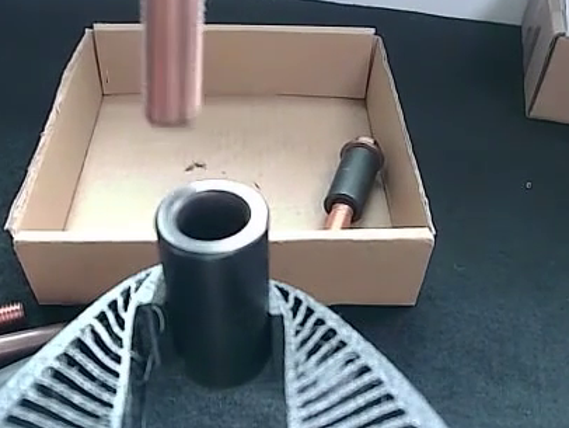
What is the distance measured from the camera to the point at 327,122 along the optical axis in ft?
1.148

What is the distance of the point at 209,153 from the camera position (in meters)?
0.331

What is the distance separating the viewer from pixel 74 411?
91 millimetres

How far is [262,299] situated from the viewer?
11.6cm

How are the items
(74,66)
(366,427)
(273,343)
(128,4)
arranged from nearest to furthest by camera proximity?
(366,427), (273,343), (74,66), (128,4)

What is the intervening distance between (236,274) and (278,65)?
0.845ft

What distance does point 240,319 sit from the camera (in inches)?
4.49

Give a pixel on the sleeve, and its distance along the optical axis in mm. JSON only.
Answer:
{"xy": [213, 336], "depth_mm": 115}

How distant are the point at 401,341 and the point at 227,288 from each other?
166 millimetres

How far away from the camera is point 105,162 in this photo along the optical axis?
0.319 meters

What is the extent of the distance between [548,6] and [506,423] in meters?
0.228

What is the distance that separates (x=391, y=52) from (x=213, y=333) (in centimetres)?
33.4

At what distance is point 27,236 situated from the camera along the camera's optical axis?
0.746ft

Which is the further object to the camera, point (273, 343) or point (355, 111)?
point (355, 111)

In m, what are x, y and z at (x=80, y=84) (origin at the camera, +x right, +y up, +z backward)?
(-0.104, 0.066, -0.315)

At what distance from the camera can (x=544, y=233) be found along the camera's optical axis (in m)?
0.305

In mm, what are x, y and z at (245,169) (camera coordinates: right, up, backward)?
(-20, 23, -322)

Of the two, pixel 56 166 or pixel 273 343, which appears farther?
pixel 56 166
